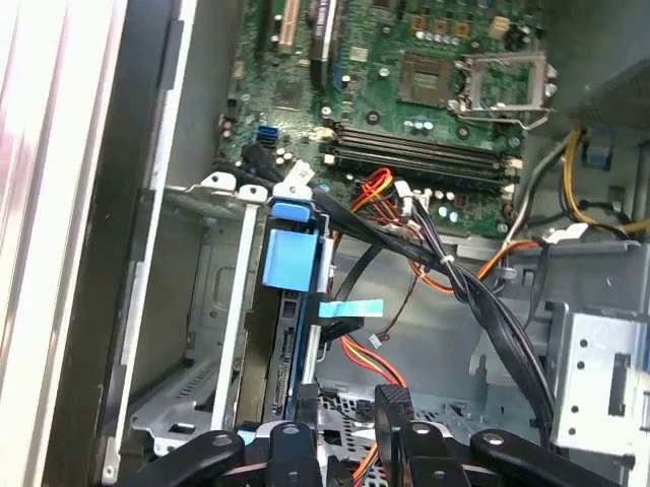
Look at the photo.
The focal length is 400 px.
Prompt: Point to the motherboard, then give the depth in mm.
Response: (438,61), 329 millimetres

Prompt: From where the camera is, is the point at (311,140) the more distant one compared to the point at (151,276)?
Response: Yes

